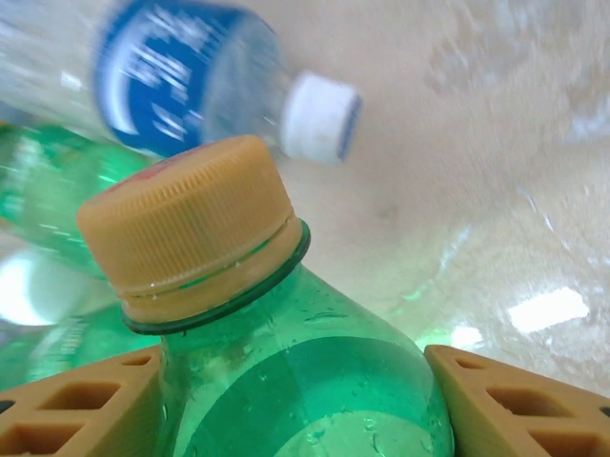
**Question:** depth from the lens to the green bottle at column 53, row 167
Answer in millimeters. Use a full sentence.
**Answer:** Looking through the camera, the green bottle at column 53, row 167 is about 156 mm away.

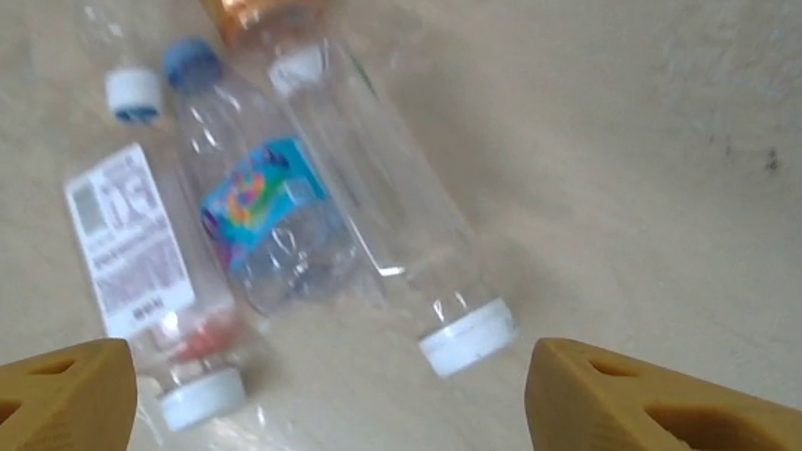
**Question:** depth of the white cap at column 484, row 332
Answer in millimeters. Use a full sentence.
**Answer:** Looking through the camera, the white cap at column 484, row 332 is about 231 mm away.

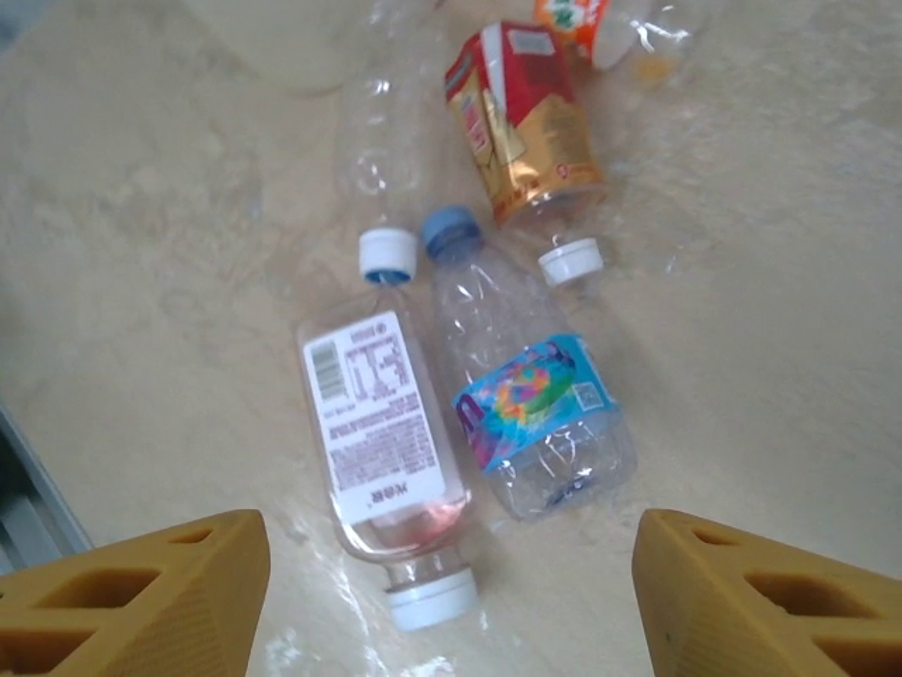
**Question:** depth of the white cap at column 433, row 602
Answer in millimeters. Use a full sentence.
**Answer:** Looking through the camera, the white cap at column 433, row 602 is about 237 mm away.

